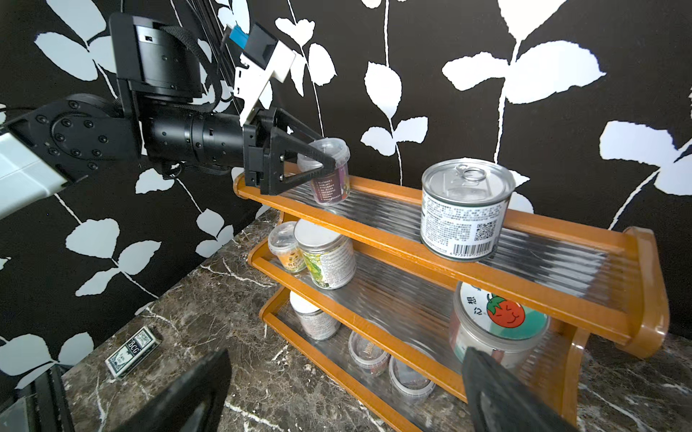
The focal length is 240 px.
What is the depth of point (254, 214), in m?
0.930
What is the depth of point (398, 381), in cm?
35.4
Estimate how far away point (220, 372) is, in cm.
8.8
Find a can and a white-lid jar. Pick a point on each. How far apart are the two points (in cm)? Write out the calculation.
Can: at (467, 186), depth ≈ 21.1 cm
White-lid jar: at (320, 324), depth ≈ 45.2 cm
Difference across the image ≈ 25.6 cm
Depth difference = 45.2 - 21.1 = 24.1 cm
Total distance = √(difference across the image² + depth difference²) = √(25.6² + 24.1²) = 35.2 cm
